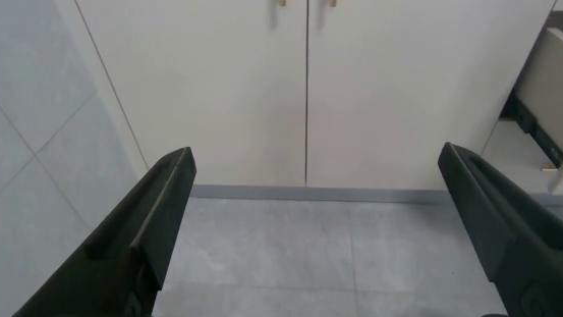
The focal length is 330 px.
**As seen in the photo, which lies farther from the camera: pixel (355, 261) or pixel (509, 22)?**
Pixel (355, 261).

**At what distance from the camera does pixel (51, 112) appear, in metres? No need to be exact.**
Approximately 0.58 metres.

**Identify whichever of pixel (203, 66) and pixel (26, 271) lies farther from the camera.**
Pixel (203, 66).

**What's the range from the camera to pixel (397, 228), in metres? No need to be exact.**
Approximately 0.89 metres.

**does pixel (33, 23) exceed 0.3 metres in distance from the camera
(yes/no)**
Yes.

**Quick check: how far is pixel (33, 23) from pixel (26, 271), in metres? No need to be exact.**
Approximately 0.40 metres.

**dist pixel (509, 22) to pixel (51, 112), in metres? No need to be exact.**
Approximately 0.81 metres.

